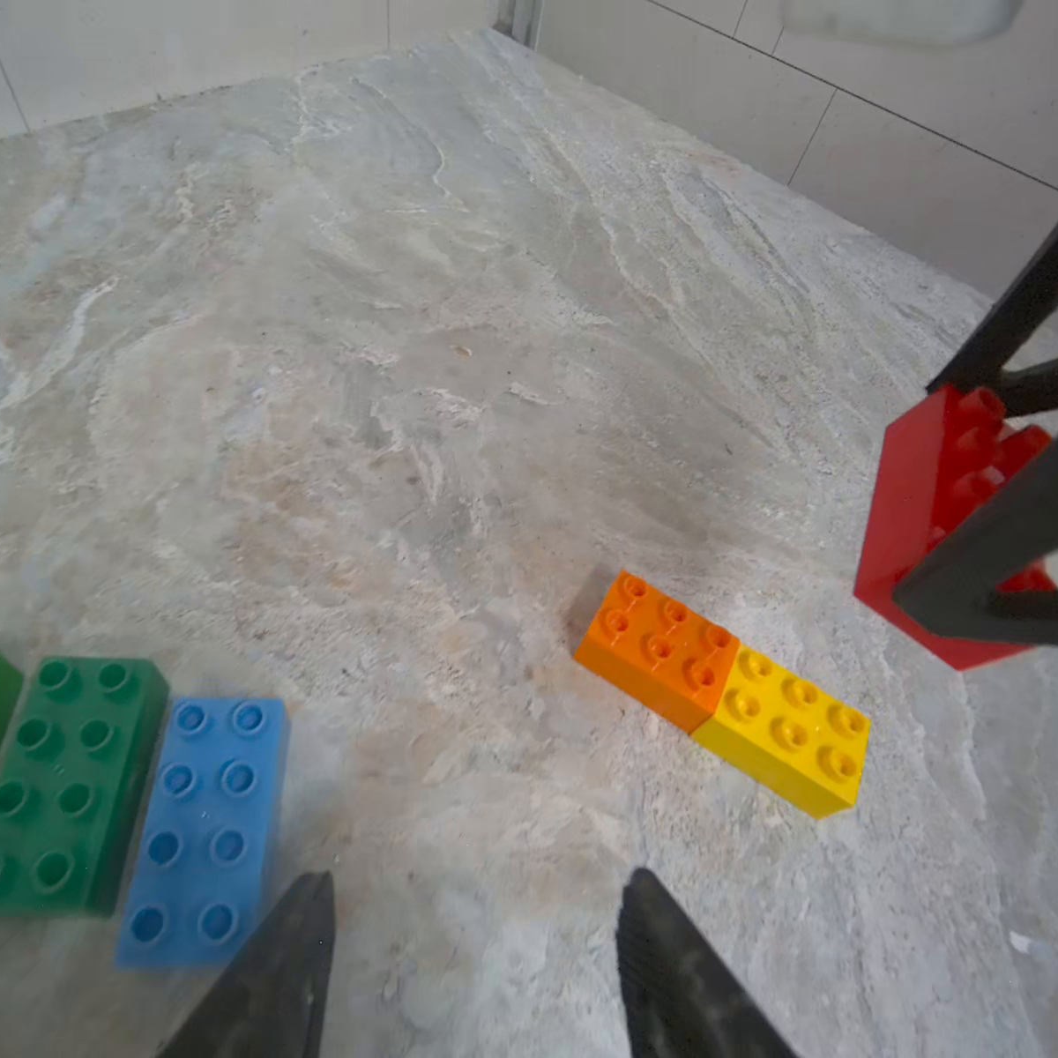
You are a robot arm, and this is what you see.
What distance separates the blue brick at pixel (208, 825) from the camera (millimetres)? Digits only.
153
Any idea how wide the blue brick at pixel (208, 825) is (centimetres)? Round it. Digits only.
3
